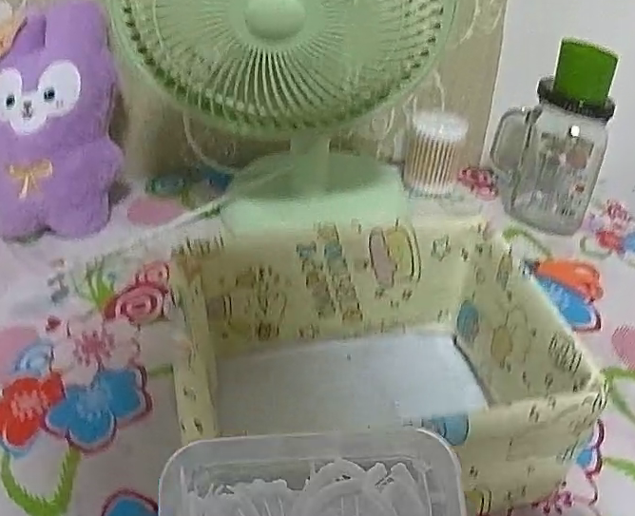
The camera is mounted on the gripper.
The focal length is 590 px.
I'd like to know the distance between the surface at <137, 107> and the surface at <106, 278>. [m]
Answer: 0.205 m
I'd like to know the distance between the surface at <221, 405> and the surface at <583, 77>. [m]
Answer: 0.403 m
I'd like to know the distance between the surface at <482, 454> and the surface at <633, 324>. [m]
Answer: 0.277 m
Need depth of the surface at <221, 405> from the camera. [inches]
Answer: 13.3 in
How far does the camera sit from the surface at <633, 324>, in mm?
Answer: 442 mm
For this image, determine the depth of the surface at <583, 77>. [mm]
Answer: 462 mm
